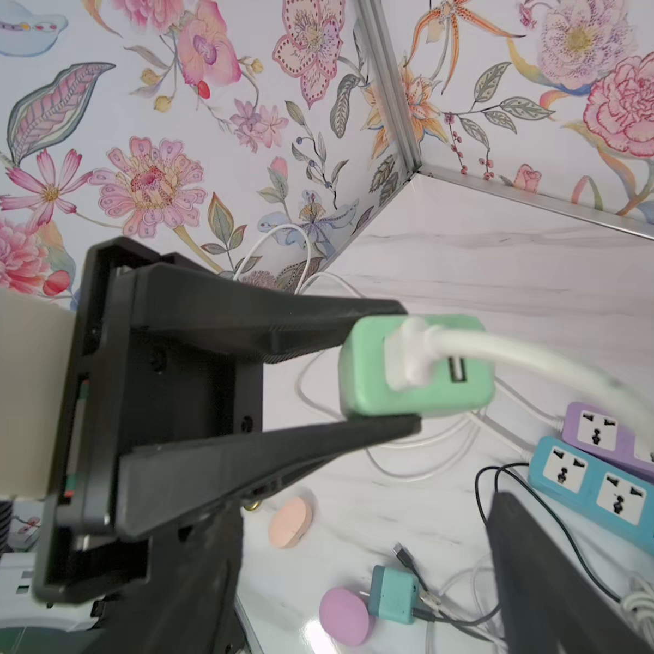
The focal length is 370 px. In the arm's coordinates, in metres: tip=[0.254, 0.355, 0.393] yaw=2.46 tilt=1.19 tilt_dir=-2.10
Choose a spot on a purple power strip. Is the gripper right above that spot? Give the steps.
Purple power strip: at (592, 432)
Where the gripper would land: (496, 615)
Gap right in the image ≈ 0.134 m
Gap up in the image ≈ 0.142 m
Image right, in the arm's axes = (cos(yaw), sin(yaw)) = (cos(2.46), sin(2.46)) = (-0.777, 0.630)
Image up, in the arm's axes = (-sin(yaw), cos(yaw)) = (-0.630, -0.777)
Move = gap right × image right + gap up × image up = 0.134 × (-0.777, 0.630) + 0.142 × (-0.630, -0.777) = (-0.194, -0.026) m
New position = tip + move = (0.254, 0.355) + (-0.194, -0.026) = (0.060, 0.329) m
Length of the move = √((-0.194)² + (-0.026)²) = 0.196 m
Lined up (within 0.02 m)? 0.196 ≥ 0.02, so no
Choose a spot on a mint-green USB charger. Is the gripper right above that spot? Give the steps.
Mint-green USB charger: at (446, 396)
Where the gripper would land: (496, 615)
Gap right in the image ≈ 0.027 m, after correcting for the viewing angle (in raw pixels, the point is left of the landing spot)
Gap up in the image ≈ 0.024 m
Image right, in the arm's axes = (cos(yaw), sin(yaw)) = (cos(2.46), sin(2.46)) = (-0.777, 0.630)
Image up, in the arm's axes = (-sin(yaw), cos(yaw)) = (-0.630, -0.777)
Move = gap right × image right + gap up × image up = 0.027 × (-0.777, 0.630) + 0.024 × (-0.630, -0.777) = (-0.036, -0.002) m
New position = tip + move = (0.254, 0.355) + (-0.036, -0.002) = (0.218, 0.353) m
Length of the move = √((-0.036)² + (-0.002)²) = 0.036 m
Lined up (within 0.02 m)? 0.036 ≥ 0.02, so no
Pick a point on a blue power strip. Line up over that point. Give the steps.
Blue power strip: at (631, 507)
Where the gripper would land: (496, 615)
Gap right in the image ≈ 0.143 m
Gap up in the image ≈ 0.072 m
Image right, in the arm's axes = (cos(yaw), sin(yaw)) = (cos(2.46), sin(2.46)) = (-0.777, 0.630)
Image up, in the arm's axes = (-sin(yaw), cos(yaw)) = (-0.630, -0.777)
Move = gap right × image right + gap up × image up = 0.143 × (-0.777, 0.630) + 0.072 × (-0.630, -0.777) = (-0.156, 0.034) m
New position = tip + move = (0.254, 0.355) + (-0.156, 0.034) = (0.098, 0.389) m
Length of the move = √((-0.156)² + 0.034²) = 0.160 m
Lined up to begin with (within 0.02 m)? 0.160 ≥ 0.02, so no
